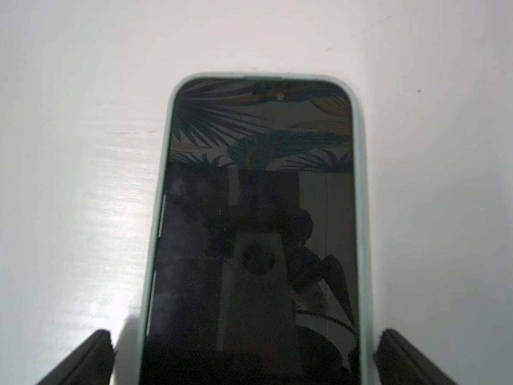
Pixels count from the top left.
Relative to the gripper, how far over to the left or right is the phone at 254,311, in cm? Positive means right. Answer: 0.3
In the wrist cam, what up/down offset separates the end effector's pointing axis from the phone at 254,311, in cm? Count down as positive. Answer: -0.9
